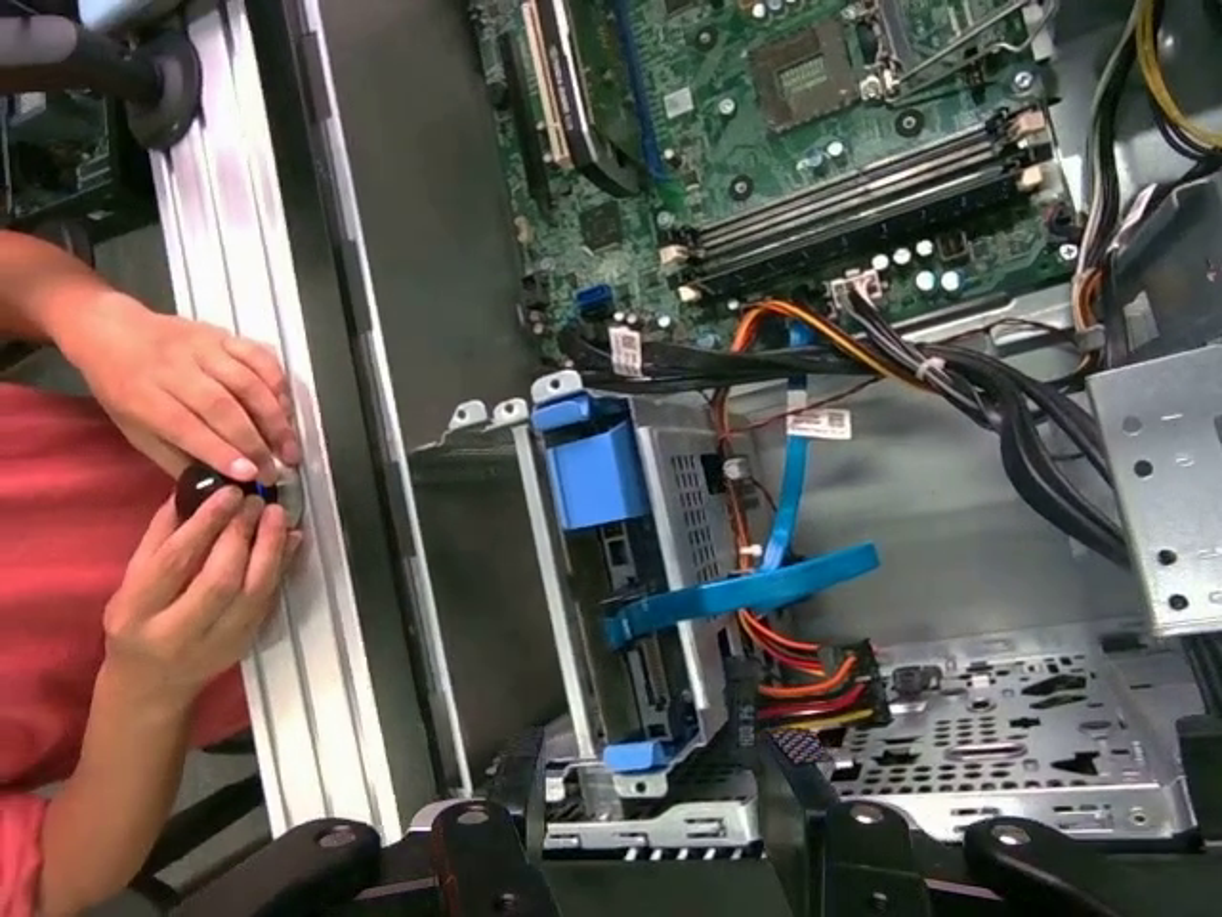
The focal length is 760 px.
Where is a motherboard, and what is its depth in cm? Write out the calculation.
Location: (711, 157)
Edge pixels: (508, 183), (1048, 131)
Size in pixels = sqrt((1048 - 508)**2 + (183 - 131)**2) = 542 px
Real size ~ 25.2 cm
Depth = focal length * real size / size in pixels = 760 * 25.2 / 542 = 35.3 cm
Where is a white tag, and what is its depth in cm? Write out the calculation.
Location: (816, 421)
Edge pixels: (787, 425), (850, 425)
Size in pixels = 850 - 787 = 63 px
Real size ~ 2.5 cm
Depth = focal length * real size / size in pixels = 760 * 2.5 / 63 = 30.2 cm
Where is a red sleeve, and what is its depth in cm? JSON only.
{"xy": [31, 812], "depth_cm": 58.2}
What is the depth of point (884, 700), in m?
0.212
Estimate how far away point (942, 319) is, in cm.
32.2
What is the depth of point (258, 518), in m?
0.471
